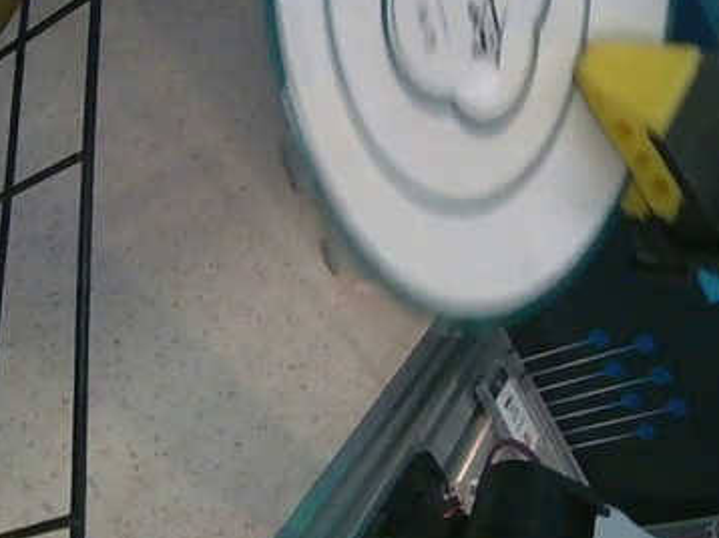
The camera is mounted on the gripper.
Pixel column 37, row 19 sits 46 centimeters from the camera.
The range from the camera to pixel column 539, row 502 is 46 centimeters.
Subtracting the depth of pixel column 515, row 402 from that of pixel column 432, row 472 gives -13 centimeters.
